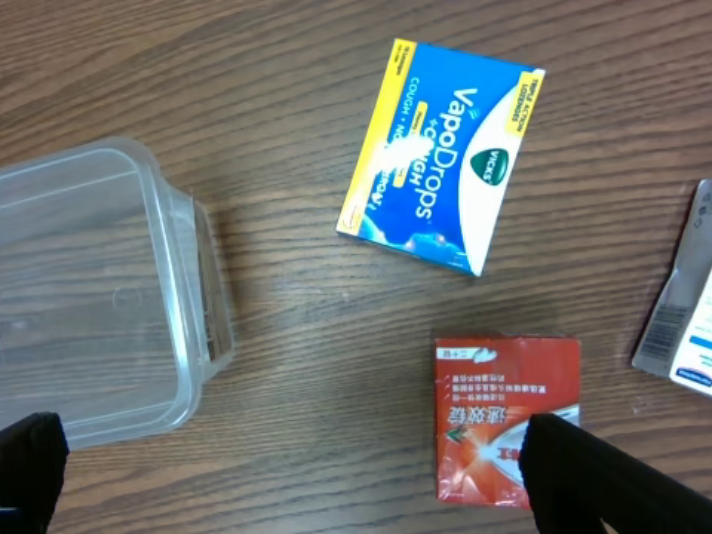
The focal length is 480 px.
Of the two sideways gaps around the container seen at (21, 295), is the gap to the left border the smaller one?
Yes.

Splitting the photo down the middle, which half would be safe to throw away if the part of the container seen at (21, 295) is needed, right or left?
Right.

